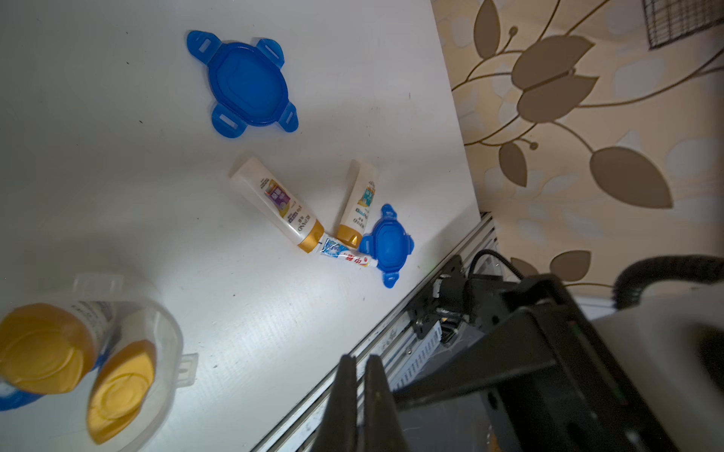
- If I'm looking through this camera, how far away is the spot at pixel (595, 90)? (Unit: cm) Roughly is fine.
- around 47 cm
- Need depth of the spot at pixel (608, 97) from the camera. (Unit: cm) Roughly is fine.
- around 47 cm
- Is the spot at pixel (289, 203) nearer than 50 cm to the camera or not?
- yes
